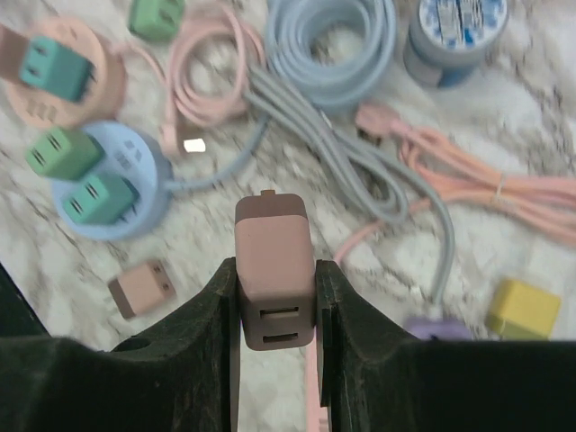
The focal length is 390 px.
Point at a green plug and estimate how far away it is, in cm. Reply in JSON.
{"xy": [64, 153], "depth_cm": 30.7}
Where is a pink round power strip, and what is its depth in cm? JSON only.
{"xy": [45, 112], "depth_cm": 36.2}
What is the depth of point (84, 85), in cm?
34.9
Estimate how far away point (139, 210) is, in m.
0.34
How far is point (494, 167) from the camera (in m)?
0.33
